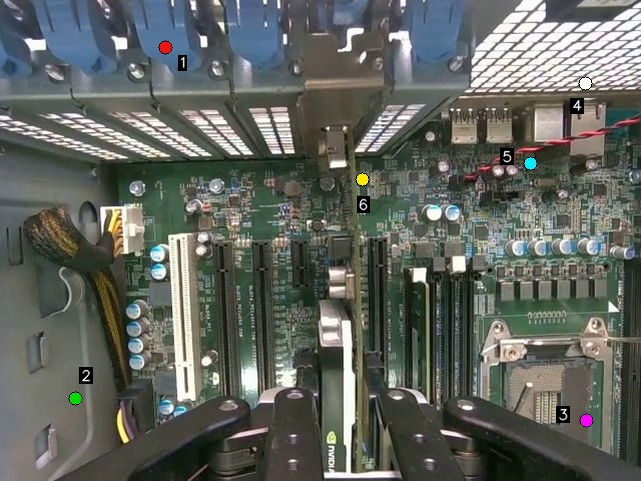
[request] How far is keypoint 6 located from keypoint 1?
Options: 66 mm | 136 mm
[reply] 136 mm
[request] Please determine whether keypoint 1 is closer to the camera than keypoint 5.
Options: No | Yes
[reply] Yes
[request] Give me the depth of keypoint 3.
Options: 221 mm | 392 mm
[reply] 221 mm
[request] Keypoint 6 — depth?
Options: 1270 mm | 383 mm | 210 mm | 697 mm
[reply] 210 mm
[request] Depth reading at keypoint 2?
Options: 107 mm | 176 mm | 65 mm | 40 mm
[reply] 176 mm
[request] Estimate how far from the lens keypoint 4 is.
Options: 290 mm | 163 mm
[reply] 163 mm
